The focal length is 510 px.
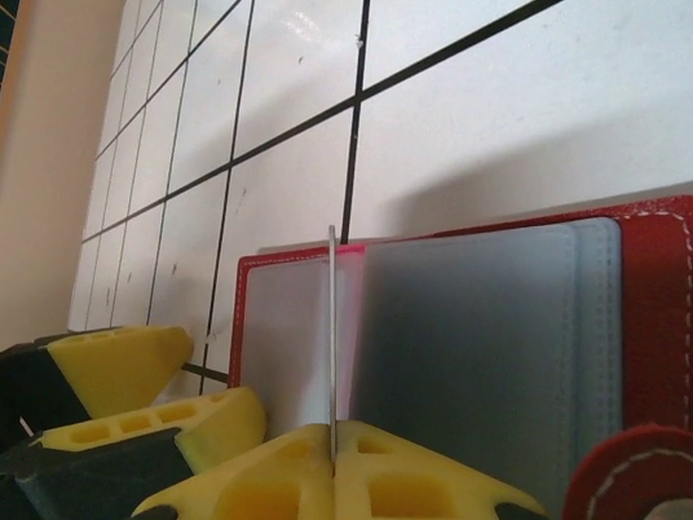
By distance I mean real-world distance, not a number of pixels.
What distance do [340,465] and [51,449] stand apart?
0.299 feet

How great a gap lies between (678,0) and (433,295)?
7.0 centimetres

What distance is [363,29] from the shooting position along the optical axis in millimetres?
175

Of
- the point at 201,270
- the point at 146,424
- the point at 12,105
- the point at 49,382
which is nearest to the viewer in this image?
the point at 146,424

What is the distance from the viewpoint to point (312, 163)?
7.38 inches

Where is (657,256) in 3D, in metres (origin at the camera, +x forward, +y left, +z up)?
(0.083, -0.049, 0.000)

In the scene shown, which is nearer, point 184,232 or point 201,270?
point 201,270

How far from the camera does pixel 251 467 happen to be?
0.238 feet

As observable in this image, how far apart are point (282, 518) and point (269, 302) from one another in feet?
0.353

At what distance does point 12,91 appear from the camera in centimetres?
59.6

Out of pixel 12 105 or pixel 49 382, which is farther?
pixel 12 105

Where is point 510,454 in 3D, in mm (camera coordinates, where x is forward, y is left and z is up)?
(93, -30, -35)

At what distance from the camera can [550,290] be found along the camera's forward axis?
9.4cm

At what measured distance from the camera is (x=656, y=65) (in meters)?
0.095

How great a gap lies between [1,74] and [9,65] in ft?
0.049

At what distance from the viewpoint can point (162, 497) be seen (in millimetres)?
65

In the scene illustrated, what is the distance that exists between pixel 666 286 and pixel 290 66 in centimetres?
17.5

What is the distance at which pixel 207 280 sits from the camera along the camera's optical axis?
0.817 feet

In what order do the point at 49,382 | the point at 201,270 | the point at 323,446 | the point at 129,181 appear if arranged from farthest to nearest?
the point at 129,181 > the point at 201,270 > the point at 49,382 > the point at 323,446

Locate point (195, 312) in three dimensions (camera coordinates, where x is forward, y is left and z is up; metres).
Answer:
(0.254, 0.076, -0.027)

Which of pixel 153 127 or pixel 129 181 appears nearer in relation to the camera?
pixel 153 127

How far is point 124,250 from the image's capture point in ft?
1.312

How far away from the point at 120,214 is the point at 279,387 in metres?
0.329
